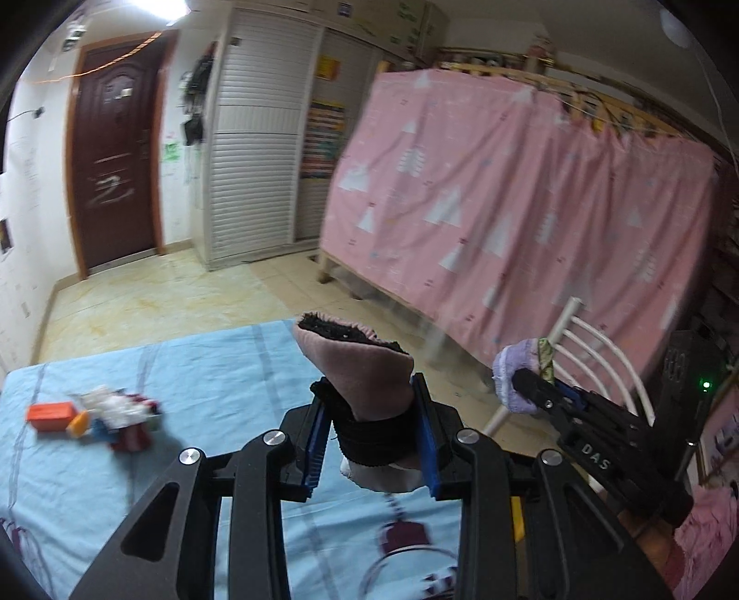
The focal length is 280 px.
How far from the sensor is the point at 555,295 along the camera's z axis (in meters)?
1.053

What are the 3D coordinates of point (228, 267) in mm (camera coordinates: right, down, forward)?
(-1107, -367, 1984)

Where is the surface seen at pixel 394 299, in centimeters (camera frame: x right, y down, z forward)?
(12.9, -8.6, 157.2)

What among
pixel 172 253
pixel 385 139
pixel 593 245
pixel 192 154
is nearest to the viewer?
pixel 593 245

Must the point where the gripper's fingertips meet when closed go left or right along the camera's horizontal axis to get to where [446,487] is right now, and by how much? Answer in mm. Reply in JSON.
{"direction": "right", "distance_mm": 20}

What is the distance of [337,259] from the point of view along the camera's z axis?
70.62 inches

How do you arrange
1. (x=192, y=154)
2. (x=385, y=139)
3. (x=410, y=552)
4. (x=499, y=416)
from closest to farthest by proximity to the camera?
1. (x=410, y=552)
2. (x=499, y=416)
3. (x=385, y=139)
4. (x=192, y=154)

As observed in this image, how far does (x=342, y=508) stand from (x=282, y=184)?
2.202 m

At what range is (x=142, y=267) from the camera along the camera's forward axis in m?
1.767

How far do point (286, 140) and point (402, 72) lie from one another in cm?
97.5

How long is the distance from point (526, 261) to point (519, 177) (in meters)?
0.383

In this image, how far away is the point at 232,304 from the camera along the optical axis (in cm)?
162.8

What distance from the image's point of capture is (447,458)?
0.236 feet

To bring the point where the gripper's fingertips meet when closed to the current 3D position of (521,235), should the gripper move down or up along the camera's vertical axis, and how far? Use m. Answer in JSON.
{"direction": "up", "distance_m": 0.376}

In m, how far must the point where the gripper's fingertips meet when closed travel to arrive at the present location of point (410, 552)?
0.170

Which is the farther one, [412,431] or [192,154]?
[192,154]

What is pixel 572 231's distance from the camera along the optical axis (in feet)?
3.121

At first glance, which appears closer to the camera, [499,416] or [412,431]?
[412,431]

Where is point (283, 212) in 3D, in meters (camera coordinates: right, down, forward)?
(-0.704, -0.823, 2.096)

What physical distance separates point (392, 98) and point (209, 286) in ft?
5.601

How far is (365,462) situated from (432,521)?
167 mm

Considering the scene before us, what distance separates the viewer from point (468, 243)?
1.237 m

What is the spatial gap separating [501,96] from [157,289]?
7.852ft

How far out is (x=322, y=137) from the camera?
6.498 ft

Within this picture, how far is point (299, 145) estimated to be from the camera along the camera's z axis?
6.055 ft

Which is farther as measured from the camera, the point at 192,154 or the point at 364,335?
the point at 192,154

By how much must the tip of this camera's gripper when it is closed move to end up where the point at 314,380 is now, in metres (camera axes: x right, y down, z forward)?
(-0.066, 0.041, 0.188)
